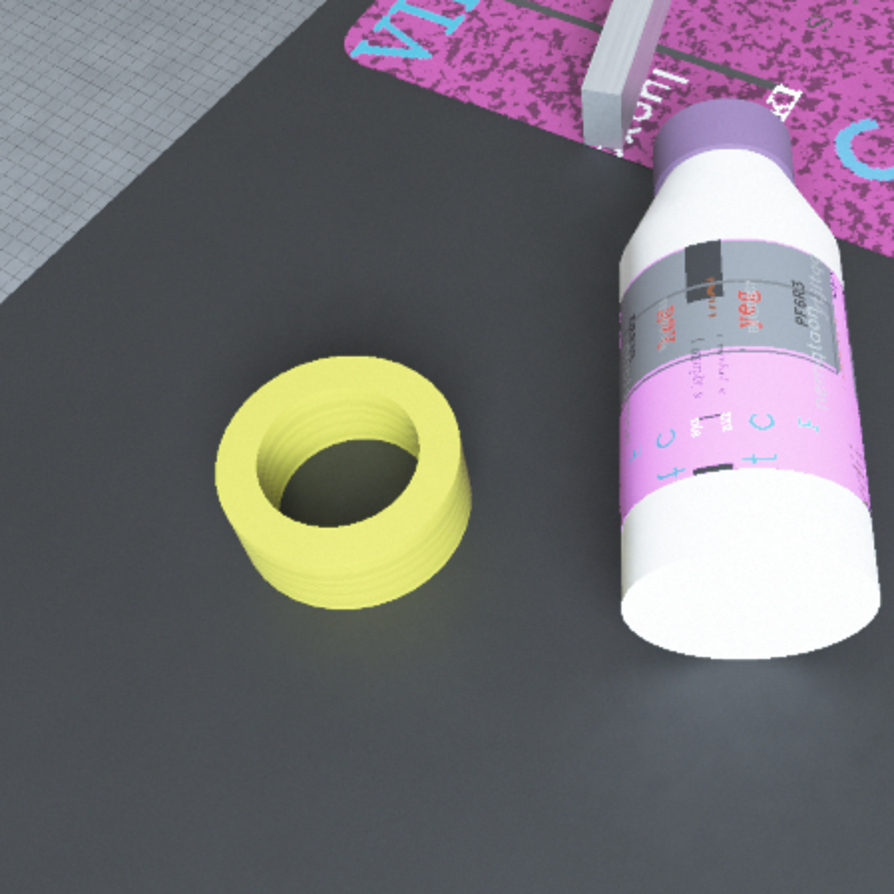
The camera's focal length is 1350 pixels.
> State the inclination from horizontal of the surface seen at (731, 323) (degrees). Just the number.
6
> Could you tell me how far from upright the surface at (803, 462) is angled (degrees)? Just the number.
67
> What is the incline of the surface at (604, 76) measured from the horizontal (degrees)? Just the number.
0
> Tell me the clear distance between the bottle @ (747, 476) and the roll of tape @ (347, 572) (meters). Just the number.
0.03
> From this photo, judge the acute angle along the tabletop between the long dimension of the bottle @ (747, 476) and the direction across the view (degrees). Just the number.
86
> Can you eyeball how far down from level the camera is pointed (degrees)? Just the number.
57
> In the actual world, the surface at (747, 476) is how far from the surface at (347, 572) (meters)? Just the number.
0.08
